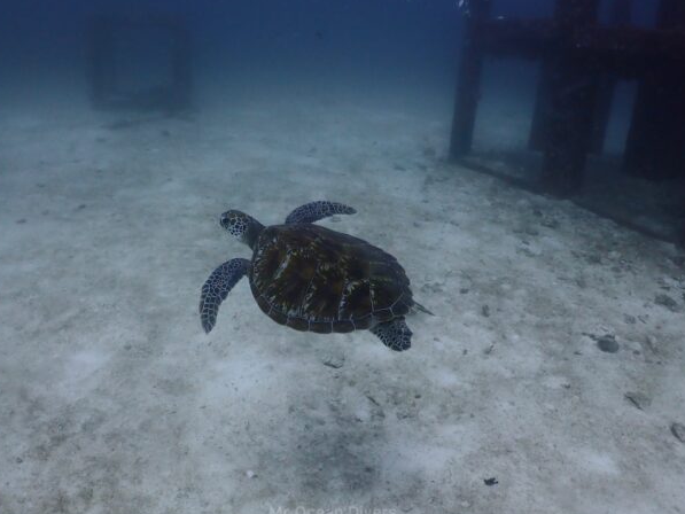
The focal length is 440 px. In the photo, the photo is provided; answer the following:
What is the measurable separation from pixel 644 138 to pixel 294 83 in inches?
1223

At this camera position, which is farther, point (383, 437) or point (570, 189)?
point (570, 189)

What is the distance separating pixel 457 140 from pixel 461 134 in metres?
0.20

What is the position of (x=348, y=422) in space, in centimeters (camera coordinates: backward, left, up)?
(-432, -6, -164)

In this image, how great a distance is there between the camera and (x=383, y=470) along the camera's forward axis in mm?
3852

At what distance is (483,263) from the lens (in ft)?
23.6

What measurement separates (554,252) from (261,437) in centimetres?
589

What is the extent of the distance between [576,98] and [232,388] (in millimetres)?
8879

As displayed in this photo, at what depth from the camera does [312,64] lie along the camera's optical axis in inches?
2641

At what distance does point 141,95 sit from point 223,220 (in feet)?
55.8

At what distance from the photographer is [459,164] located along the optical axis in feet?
41.4

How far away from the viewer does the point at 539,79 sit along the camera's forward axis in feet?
44.3

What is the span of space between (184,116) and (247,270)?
15623 mm

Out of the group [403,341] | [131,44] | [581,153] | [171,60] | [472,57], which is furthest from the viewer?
[131,44]

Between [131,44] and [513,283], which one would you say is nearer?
[513,283]

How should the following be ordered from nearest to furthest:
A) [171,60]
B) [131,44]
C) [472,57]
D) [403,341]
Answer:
1. [403,341]
2. [472,57]
3. [171,60]
4. [131,44]

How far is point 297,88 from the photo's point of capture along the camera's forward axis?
31982 mm

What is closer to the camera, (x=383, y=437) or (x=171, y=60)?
(x=383, y=437)

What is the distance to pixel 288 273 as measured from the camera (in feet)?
13.7

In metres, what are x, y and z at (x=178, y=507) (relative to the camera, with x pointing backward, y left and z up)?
(-3.49, 1.31, -2.00)

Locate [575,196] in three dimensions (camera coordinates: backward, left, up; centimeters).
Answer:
(-984, -524, 136)

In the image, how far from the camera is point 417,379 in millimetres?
4826

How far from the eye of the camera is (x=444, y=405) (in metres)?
4.51
